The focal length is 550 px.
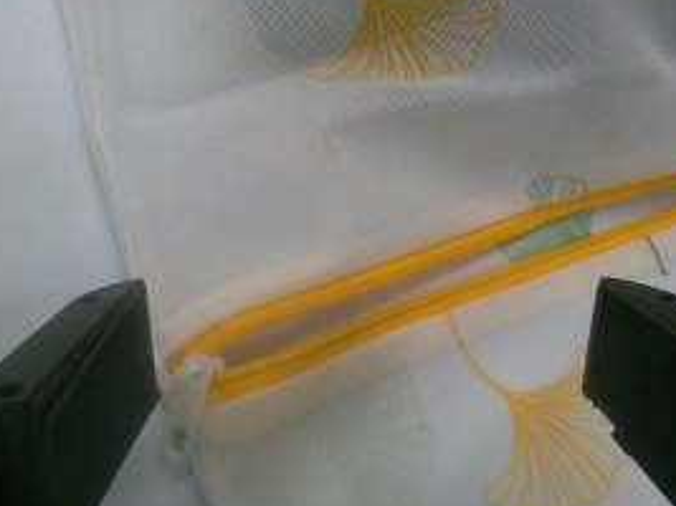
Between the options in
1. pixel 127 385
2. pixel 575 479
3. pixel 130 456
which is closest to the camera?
pixel 127 385

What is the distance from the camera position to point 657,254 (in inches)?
7.26

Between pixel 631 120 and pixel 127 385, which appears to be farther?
pixel 631 120

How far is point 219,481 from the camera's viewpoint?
0.377 ft

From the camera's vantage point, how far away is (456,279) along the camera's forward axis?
0.516 ft

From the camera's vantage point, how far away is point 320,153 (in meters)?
0.156

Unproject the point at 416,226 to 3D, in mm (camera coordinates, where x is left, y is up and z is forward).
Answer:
(-22, 7, 159)

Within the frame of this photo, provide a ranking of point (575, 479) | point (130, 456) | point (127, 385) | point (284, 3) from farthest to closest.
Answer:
1. point (284, 3)
2. point (575, 479)
3. point (130, 456)
4. point (127, 385)

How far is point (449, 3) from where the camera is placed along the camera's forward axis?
157mm

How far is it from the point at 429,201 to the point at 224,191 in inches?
2.32

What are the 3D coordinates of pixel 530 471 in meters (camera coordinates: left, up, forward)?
(-0.047, -0.054, 0.135)

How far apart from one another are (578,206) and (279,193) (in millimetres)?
99

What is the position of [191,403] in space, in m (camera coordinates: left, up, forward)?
(0.032, -0.033, 0.118)

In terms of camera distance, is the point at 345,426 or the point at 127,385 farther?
the point at 345,426

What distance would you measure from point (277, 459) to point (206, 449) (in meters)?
0.016

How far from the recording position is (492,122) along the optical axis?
164mm

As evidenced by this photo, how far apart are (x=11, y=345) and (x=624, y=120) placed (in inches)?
7.37

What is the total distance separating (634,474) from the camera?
0.142m

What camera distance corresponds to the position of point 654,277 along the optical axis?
0.180 metres

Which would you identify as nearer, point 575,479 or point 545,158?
point 575,479

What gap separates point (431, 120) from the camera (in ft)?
0.521

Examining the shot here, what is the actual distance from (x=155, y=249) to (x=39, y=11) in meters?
0.094
